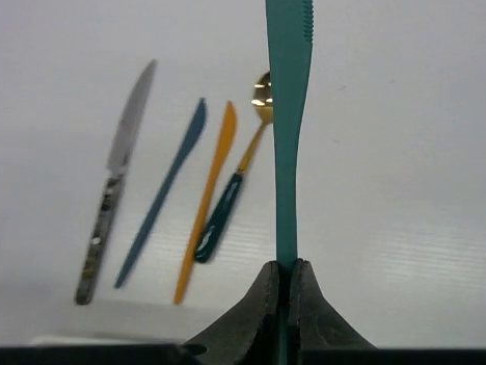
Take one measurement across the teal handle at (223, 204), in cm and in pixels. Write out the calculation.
Actual size ≈ 8.4 cm
Endpoints: (199, 262), (237, 173)
Apparent size = sqrt((237 - 199)^2 + (262 - 173)^2) = 97 px
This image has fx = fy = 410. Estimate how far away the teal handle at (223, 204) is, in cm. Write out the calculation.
Distance = focal length * actual size / apparent size = 410 * 8.4 / 97 = 35.5 cm
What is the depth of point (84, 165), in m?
0.38
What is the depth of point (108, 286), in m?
0.36
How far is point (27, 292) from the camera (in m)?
0.37
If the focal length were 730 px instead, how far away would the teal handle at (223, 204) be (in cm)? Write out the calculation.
Distance = focal length * actual size / apparent size = 730 * 8.4 / 97 = 63.2 cm
